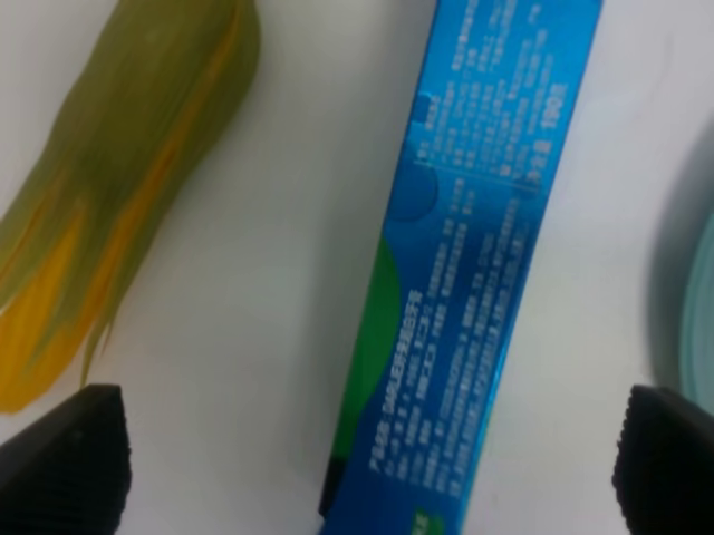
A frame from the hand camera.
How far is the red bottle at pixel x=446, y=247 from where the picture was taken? I can't tell, because I don't see any red bottle.
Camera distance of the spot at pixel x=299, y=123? Looks like 240 mm.
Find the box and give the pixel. x=470, y=256
